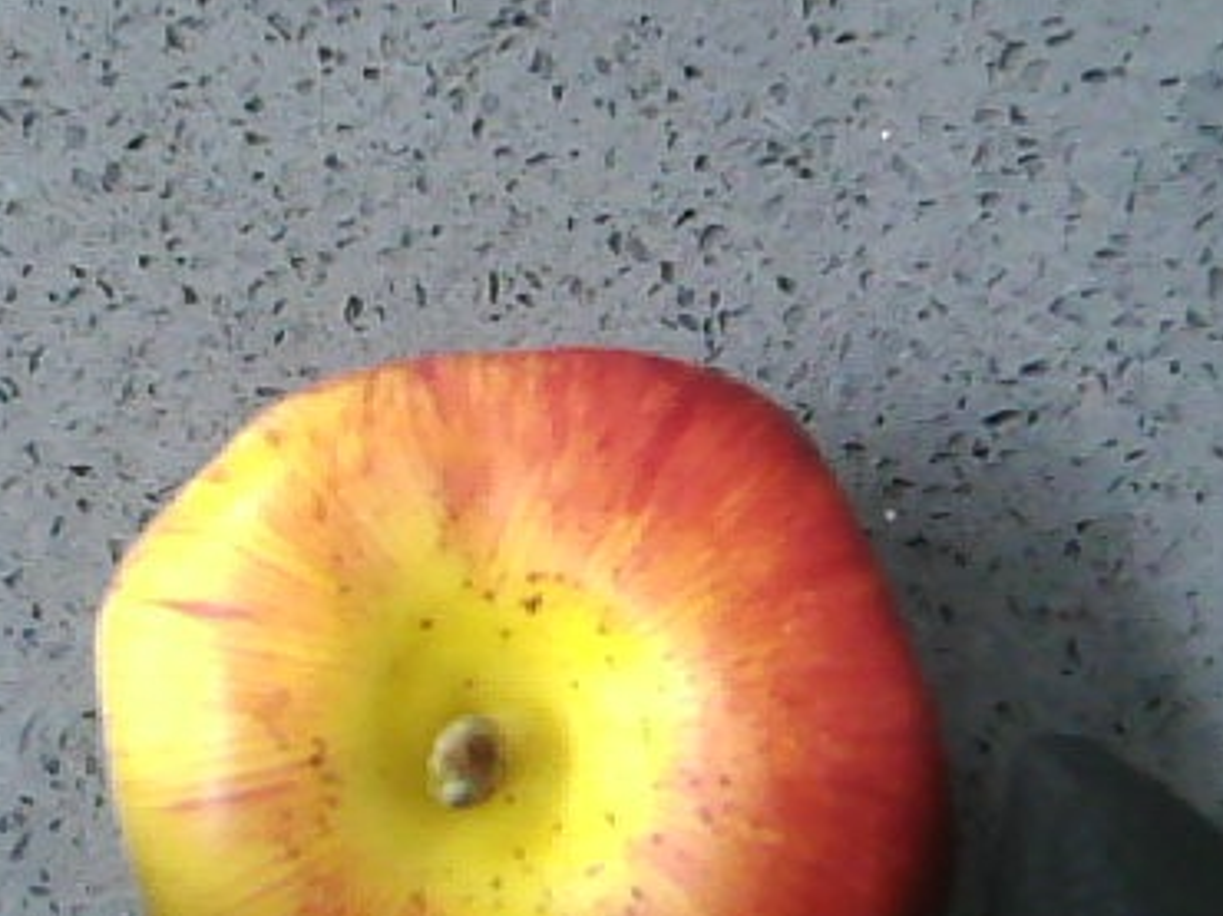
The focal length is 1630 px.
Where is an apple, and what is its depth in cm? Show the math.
Location: (523, 735)
Opposite edges: (126, 842), (920, 683)
Span in pixels = √((920 - 126)² + (842 - 683)²) = 810 px
Real span ≈ 5.9 cm
Depth = focal length · real span / span in pixels = 1630 · 5.9 / 810 = 11.9 cm
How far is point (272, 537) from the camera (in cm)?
12.0
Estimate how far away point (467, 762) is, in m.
0.118
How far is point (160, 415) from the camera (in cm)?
19.0
